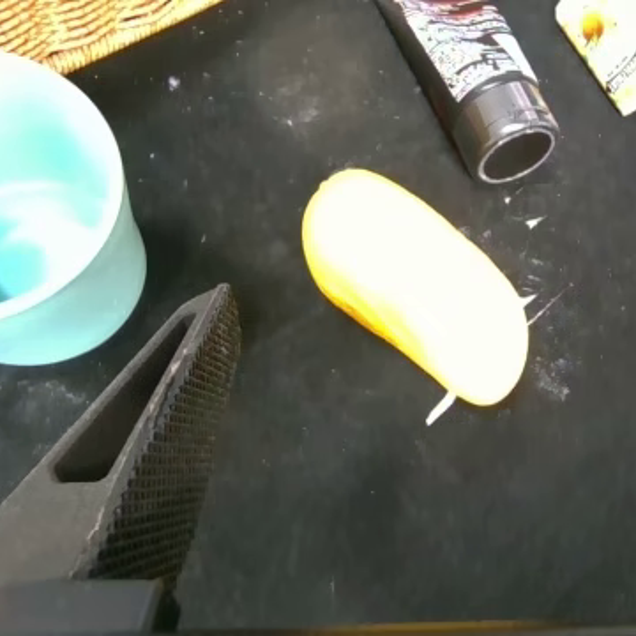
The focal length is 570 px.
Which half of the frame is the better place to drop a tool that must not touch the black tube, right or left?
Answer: Left.
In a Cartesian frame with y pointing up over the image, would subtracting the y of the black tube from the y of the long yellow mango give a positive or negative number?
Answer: Negative.
